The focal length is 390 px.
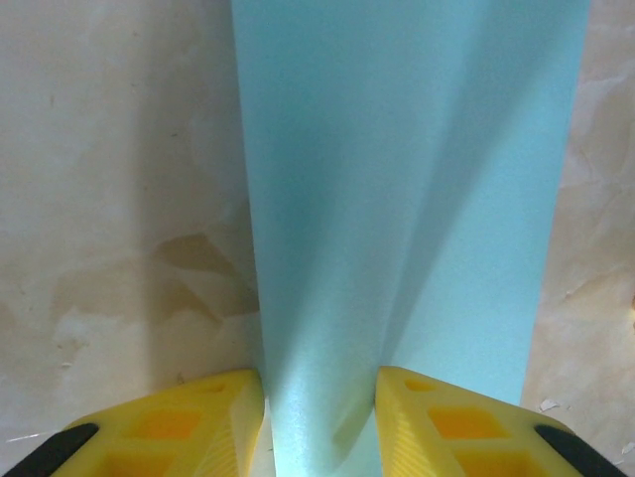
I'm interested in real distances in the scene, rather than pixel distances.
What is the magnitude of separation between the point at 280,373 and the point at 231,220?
39 mm

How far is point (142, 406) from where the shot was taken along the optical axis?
0.071m

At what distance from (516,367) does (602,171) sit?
6.7cm

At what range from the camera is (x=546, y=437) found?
6.1cm

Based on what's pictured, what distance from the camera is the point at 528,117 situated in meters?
0.098

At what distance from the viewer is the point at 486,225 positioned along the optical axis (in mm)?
103

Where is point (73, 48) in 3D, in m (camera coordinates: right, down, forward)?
(-0.037, -0.030, 0.060)

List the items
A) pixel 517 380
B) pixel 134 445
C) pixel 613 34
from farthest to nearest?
1. pixel 517 380
2. pixel 613 34
3. pixel 134 445

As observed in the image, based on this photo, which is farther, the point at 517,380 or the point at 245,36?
the point at 517,380

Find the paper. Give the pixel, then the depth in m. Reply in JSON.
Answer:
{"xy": [397, 178], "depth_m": 0.087}

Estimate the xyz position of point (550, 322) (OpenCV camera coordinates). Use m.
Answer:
(0.080, 0.027, 0.130)

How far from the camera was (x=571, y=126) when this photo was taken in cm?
10.6

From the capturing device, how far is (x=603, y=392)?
15.9 cm

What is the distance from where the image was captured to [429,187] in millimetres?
92

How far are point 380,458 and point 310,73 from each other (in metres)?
0.105

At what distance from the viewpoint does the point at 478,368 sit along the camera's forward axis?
120 millimetres

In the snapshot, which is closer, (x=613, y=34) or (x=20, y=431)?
(x=20, y=431)
